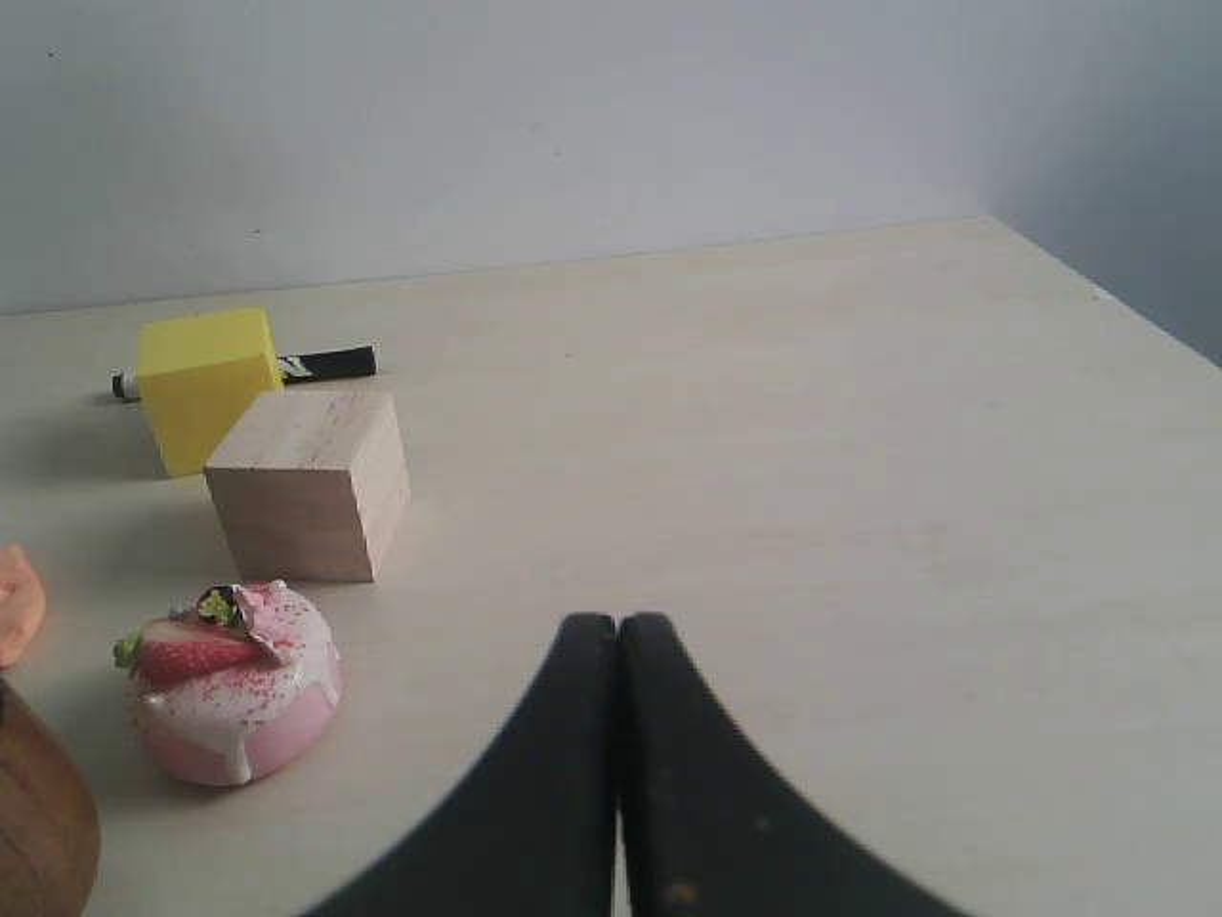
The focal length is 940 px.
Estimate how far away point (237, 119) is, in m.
0.617
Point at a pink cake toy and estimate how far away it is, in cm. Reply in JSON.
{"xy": [235, 688], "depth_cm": 30.0}
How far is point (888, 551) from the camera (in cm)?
40.5
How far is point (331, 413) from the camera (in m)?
0.404
